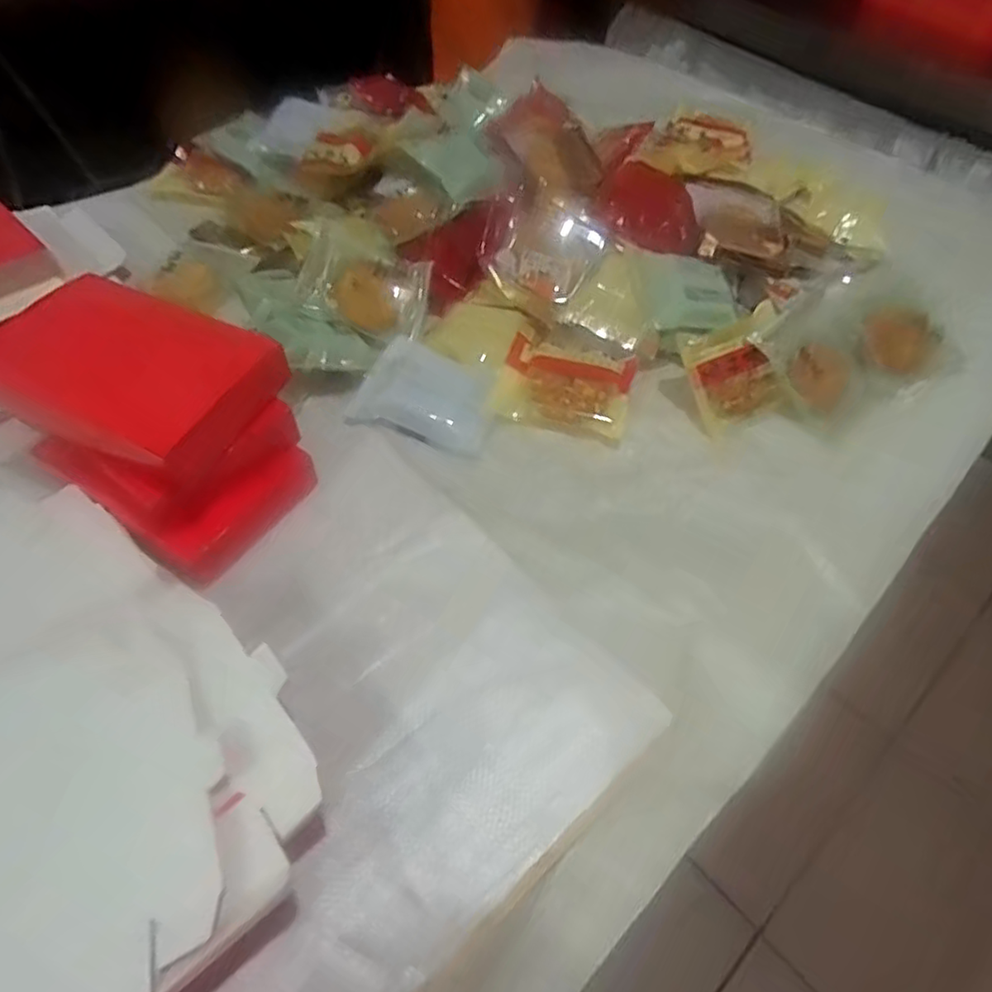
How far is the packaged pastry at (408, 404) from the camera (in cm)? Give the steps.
Edges: (356, 390), (486, 430)
Physical size ≈ 12.8 cm
Size in pixels = √((486 - 356)² + (430 - 390)²) = 136 px
Focal length ≈ 640 px
Distance = focal length × physical size / size in pixels = 640 × 12.8 / 136 = 60.2 cm
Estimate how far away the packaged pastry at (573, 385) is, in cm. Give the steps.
Edges: (496, 375), (628, 404)
Physical size ≈ 13.0 cm
Size in pixels = √((628 - 496)² + (404 - 375)²) = 135 px
Distance = focal length × physical size / size in pixels = 640 × 13.0 / 135 = 61.6 cm
